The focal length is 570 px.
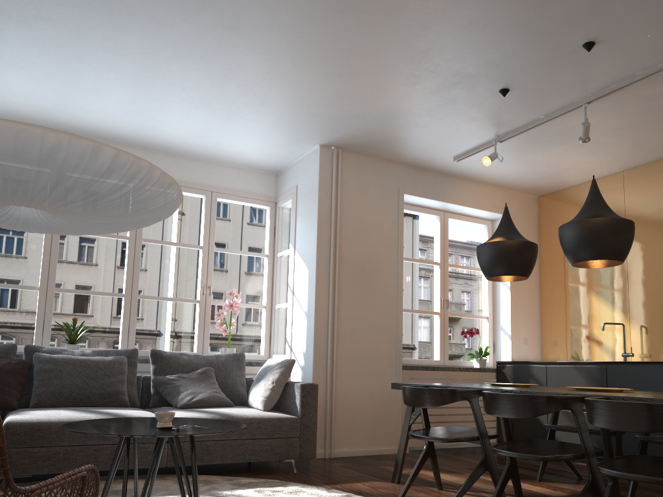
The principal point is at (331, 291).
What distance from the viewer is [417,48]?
362cm

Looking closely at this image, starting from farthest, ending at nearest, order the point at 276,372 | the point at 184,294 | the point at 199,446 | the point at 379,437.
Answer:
1. the point at 184,294
2. the point at 379,437
3. the point at 276,372
4. the point at 199,446

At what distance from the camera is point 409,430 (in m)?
3.92

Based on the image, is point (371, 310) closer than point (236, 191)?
Yes

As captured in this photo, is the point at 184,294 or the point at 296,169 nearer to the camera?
the point at 296,169

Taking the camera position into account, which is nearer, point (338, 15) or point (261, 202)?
point (338, 15)

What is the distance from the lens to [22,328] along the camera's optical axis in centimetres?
5373

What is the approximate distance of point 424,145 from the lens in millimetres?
5191

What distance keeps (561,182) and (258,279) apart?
165 ft

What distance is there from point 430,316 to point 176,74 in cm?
5684

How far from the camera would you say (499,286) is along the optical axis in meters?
6.35

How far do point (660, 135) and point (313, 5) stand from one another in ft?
10.8

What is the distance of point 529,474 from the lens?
4.38 m

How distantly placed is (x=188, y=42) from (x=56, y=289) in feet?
8.19

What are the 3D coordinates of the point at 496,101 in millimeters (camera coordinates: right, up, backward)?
(1238, 1430, -4301)

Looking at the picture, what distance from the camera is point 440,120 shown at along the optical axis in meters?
4.65

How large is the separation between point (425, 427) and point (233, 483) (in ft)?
4.24

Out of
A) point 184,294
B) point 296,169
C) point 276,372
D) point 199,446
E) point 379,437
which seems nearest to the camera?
point 199,446

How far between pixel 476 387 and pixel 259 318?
171ft

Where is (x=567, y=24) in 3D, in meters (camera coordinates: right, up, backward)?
(1.38, 1.56, -3.34)

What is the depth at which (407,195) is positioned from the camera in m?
5.67

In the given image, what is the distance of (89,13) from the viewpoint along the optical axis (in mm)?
3353

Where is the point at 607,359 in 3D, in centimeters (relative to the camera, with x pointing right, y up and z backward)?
(272, -67, -564)
